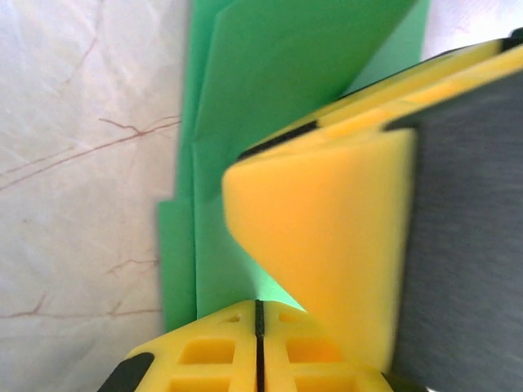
How far does the arm still need to advance before the fingertips are even with the creased green sheet located at [270, 60]? Use m.
Answer: 0.017
Please state the horizontal and vertical adjustment that aligns the gripper's axis with the creased green sheet located at [270, 60]. Use m. Use signs: + is right and up.
Answer: 0.002, 0.068
